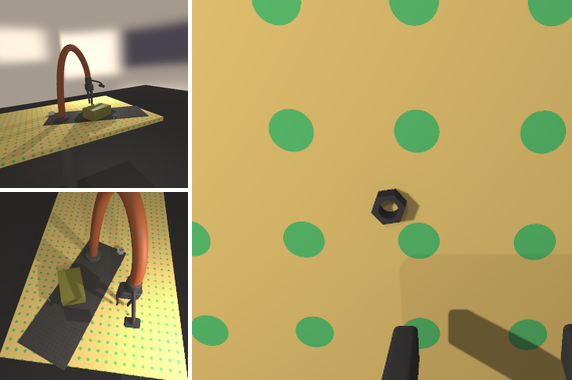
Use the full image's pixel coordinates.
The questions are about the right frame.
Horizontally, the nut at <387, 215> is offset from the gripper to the left.
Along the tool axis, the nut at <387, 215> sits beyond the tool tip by 19mm.
